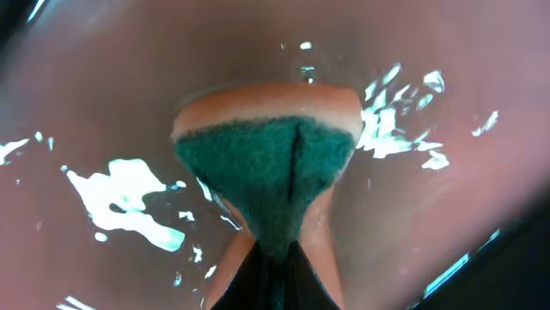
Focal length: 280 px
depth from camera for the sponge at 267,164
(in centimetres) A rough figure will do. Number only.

9

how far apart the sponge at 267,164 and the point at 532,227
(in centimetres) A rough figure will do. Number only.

11

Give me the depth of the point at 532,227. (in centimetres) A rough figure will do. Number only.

11

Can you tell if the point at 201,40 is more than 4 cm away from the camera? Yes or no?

Yes.

